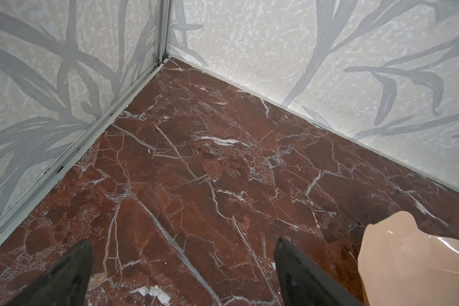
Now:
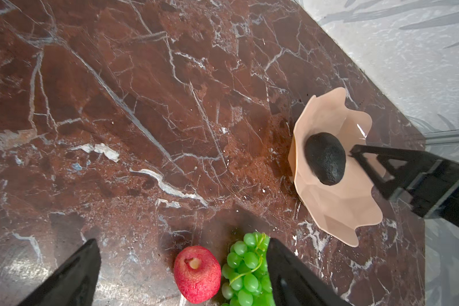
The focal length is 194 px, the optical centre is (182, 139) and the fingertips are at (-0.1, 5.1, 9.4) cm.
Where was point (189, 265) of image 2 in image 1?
out of view
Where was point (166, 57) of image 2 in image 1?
[209, 195]
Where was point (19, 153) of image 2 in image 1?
[91, 297]
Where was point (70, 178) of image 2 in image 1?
out of view
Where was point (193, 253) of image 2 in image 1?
out of view
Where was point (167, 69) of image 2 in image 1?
[211, 206]
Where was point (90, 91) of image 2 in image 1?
[149, 233]
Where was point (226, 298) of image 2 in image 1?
out of view
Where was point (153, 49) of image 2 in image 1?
[198, 190]
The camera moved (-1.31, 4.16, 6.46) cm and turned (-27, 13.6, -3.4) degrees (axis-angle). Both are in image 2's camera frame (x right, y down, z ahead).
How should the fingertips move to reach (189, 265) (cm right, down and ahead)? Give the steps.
In image 1: out of view, so can't triangulate
Depth by eye: about 23.0 cm
Right of the camera: about 0.8 cm
Down from the camera: about 14.0 cm
Offset = (right, down, depth) - fingertips = (0.8, 14.0, 23.0) - (-0.1, 5.1, 9.4) = (0.9, 8.9, 13.6) cm
Between the fingers? no
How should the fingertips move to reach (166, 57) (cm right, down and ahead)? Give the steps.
In image 1: (209, 195)
Lens distortion: small, but non-square pixels can throw off triangulation
Depth by eye: about 29.6 cm
Right of the camera: about -2.5 cm
Down from the camera: about -11.8 cm
Offset = (right, down, depth) - fingertips = (-2.5, -11.8, 29.6) - (-0.1, 5.1, 9.4) = (-2.4, -16.9, 20.2) cm
Between the fingers? no
